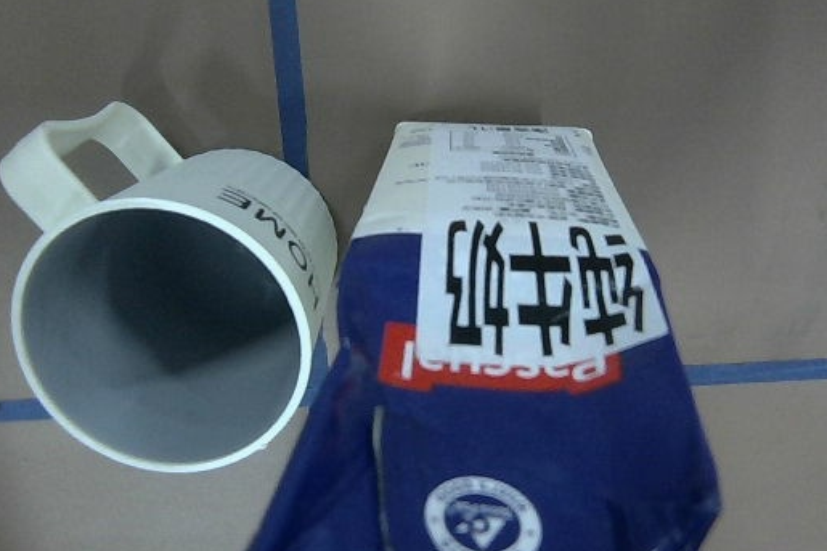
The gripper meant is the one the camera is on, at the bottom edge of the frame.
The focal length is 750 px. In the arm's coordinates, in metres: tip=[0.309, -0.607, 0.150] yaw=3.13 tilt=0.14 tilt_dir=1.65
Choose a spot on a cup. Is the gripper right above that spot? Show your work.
Cup: at (169, 297)
Where the gripper would land: (456, 309)
Offset right in the picture ≈ -0.110 m
Offset up in the picture ≈ 0.014 m
Picture right, in the arm's axes = (cos(yaw), sin(yaw)) = (cos(3.13), sin(3.13)) = (-1.000, 0.012)
Picture up, in the arm's axes = (-sin(yaw), cos(yaw)) = (-0.012, -1.000)
Move = offset right × picture right + offset up × picture up = -0.110 × (-1.000, 0.012) + 0.014 × (-0.012, -1.000) = (0.110, -0.015) m
Goal = tip + move = (0.309, -0.607) + (0.110, -0.015) = (0.419, -0.622) m
Length of the move = √(0.110² + (-0.015)²) = 0.111 m
Lined up (within 0.02 m)? 0.111 ≥ 0.02, so no
